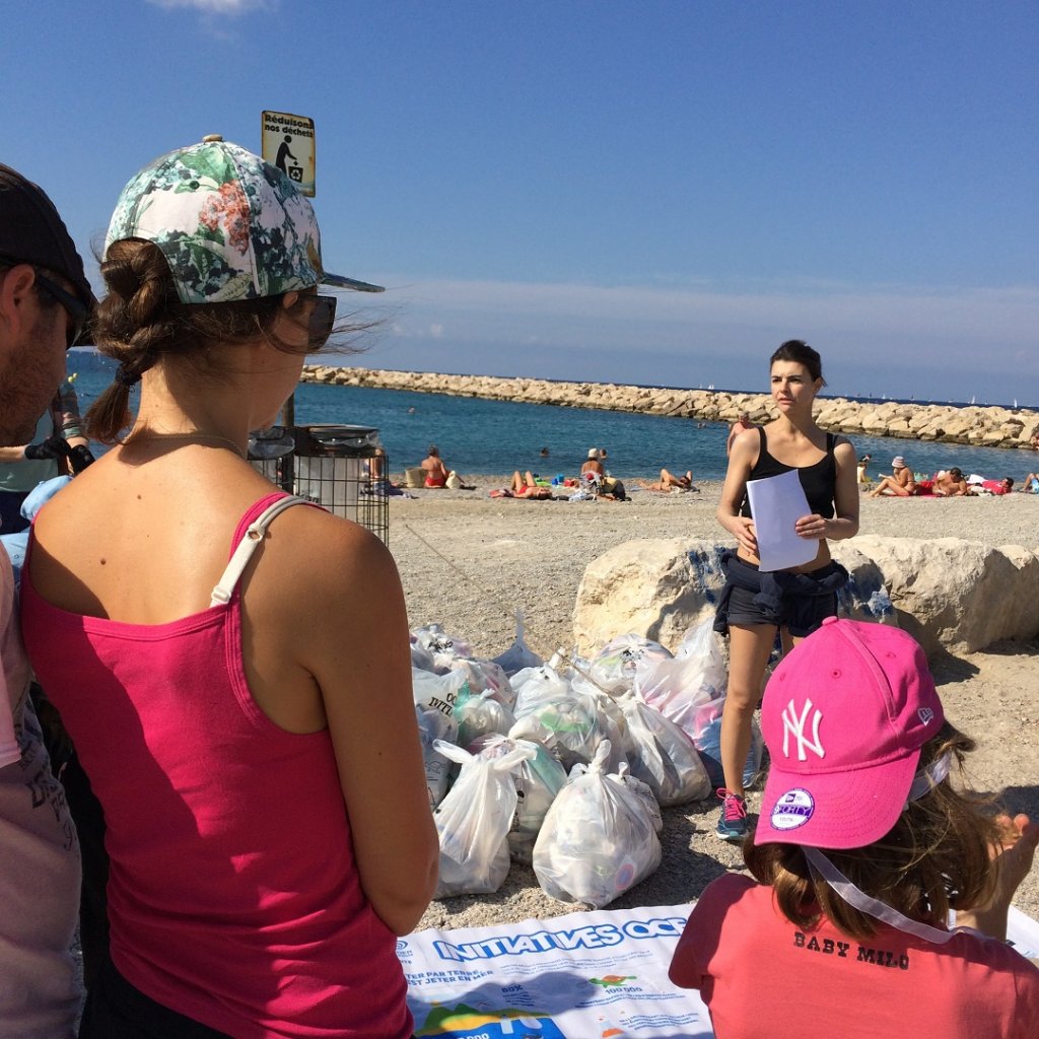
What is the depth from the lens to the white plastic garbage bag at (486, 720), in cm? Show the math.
Edges: (454, 719), (512, 719)
Actual size parallel to the image plane ≈ 23.1 cm
Size in pixels = 512 - 454 = 58 px
Focal length ≈ 960 px
Depth = focal length · actual size / size in pixels = 960 · 23.1 / 58 = 382.3 cm
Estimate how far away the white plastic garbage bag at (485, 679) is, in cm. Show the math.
Edges: (451, 672), (509, 680)
Actual size parallel to the image plane ≈ 25.3 cm
Size in pixels = √((509 - 451)² + (680 - 672)²) = 59 px
Depth = focal length · actual size / size in pixels = 960 · 25.3 / 59 = 411.7 cm
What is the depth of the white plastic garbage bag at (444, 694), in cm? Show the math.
Edges: (412, 689), (469, 689)
Actual size parallel to the image plane ≈ 22.3 cm
Size in pixels = 469 - 412 = 57 px
Depth = focal length · actual size / size in pixels = 960 · 22.3 / 57 = 375.6 cm
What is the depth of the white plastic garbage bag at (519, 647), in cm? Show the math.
Edges: (517, 614), (540, 666)
Actual size parallel to the image plane ≈ 28.1 cm
Size in pixels = √((540 - 517)² + (666 - 614)²) = 57 px
Depth = focal length · actual size / size in pixels = 960 · 28.1 / 57 = 473.3 cm
